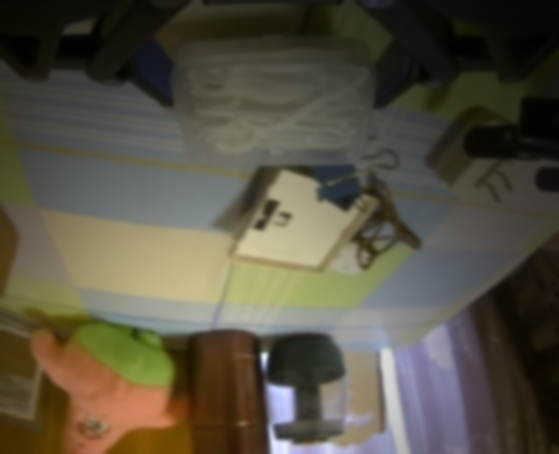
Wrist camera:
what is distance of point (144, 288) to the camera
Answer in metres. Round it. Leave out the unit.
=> 0.36
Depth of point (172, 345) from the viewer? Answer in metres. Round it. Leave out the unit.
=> 0.53
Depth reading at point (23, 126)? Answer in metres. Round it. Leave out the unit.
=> 0.18
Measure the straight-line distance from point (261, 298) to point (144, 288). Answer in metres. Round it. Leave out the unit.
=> 0.13
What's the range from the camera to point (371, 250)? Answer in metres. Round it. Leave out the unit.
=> 0.29
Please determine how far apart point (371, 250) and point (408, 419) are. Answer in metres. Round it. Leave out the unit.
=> 1.43
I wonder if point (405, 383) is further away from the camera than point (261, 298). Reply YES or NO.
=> YES
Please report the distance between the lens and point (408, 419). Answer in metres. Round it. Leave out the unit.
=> 1.35
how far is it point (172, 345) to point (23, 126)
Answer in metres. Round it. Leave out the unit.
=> 0.43
